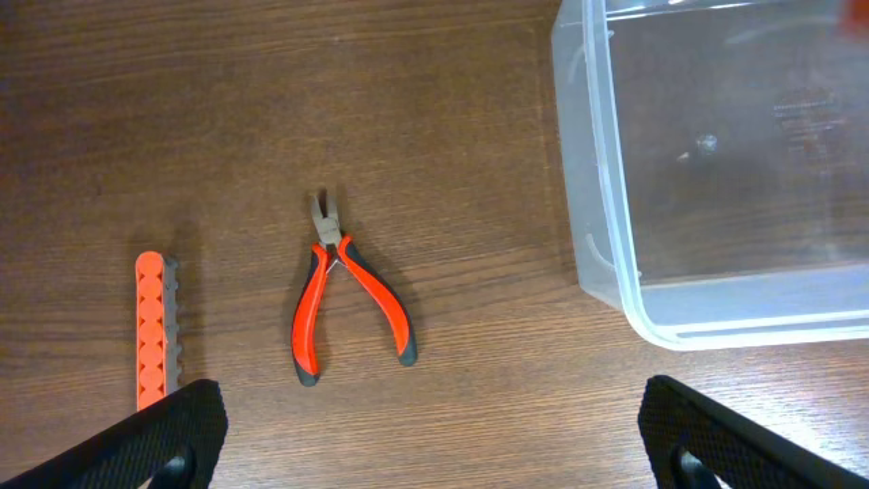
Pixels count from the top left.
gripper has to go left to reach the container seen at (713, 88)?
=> No.
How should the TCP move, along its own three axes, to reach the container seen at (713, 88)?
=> Right: 16.6 cm, up: 4.1 cm, forward: 20.5 cm.
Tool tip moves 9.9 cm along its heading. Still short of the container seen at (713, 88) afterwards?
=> Yes.
